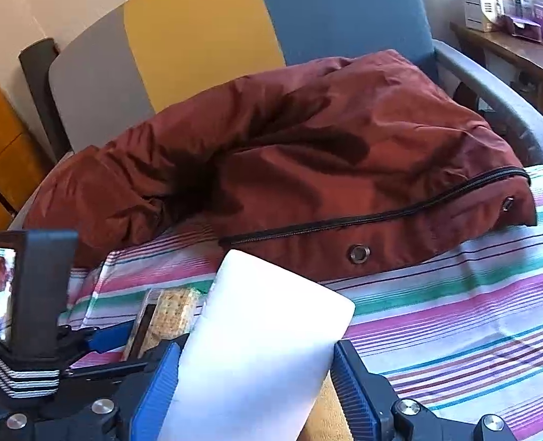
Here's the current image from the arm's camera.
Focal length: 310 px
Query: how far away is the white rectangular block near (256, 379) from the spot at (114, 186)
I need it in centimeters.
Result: ~24.6 centimetres
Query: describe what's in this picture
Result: A gripper with blue-edged fingers is around a white block over a striped cloth, with a bunched-up reddish-brown fabric item with a zipper behind it.
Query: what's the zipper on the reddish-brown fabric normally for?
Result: opening and closing it
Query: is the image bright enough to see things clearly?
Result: yes, well lit
